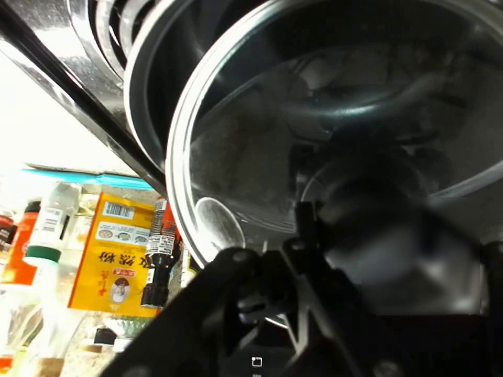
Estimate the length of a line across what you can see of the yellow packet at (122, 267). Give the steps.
Real size ≈ 16.3 cm
Edges: (111, 312), (139, 203)
Size in the image = √((139 - 111)² + (312 - 203)²) = 113 px
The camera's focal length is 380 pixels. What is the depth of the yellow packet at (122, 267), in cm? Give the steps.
Distance = focal length × real size / size in the image = 380 × 16.3 / 113 = 54.8 cm
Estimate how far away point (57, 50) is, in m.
0.264
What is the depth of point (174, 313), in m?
0.092
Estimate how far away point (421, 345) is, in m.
0.085
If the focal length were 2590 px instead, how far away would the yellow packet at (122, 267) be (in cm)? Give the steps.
Distance = focal length × real size / size in the image = 2590 × 16.3 / 113 = 373.6 cm
